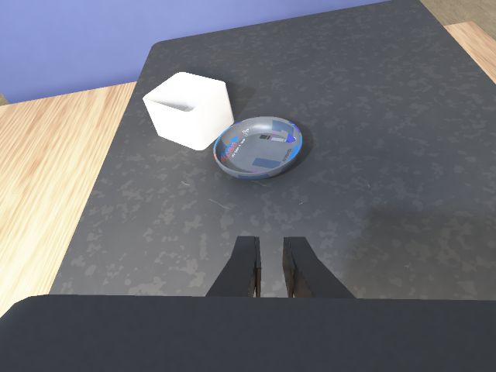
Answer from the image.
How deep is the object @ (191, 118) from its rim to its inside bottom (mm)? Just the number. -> 42
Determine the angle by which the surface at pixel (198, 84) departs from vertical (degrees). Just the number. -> 0
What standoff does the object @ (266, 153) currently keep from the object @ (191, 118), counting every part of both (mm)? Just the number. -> 19
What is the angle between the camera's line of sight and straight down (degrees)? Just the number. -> 46
